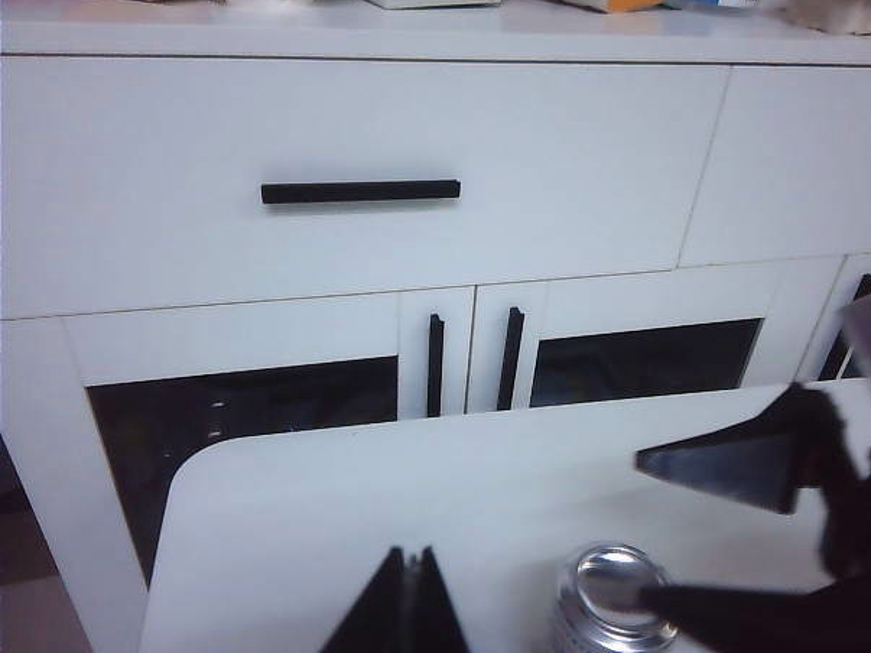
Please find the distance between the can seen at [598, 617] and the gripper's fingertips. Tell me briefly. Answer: Roughly 10.4 inches.
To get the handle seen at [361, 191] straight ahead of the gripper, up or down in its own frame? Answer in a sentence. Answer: In the gripper frame, pointing straight at the handle seen at [361, 191] requires the gripper to move down.
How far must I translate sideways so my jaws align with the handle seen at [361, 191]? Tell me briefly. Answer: 3.2 inches to the left, more or less.
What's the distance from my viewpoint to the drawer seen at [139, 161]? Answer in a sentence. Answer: The drawer seen at [139, 161] sits about 18.0 inches away.
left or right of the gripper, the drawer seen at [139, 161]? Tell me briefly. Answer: Left.
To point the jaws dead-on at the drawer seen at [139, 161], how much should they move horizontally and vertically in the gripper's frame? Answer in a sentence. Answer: In the gripper frame, pointing the fingers straight at the drawer seen at [139, 161] calls for a shift of 8.9 inches to the left and 2.1 inches down.
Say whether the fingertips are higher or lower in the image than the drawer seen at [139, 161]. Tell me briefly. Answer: In the image, the fingertips appear lower than the drawer seen at [139, 161].
